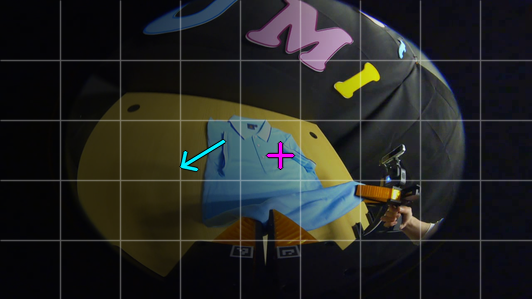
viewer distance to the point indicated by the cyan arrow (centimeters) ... 27
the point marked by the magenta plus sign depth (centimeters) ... 47
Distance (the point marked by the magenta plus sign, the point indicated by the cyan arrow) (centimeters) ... 31
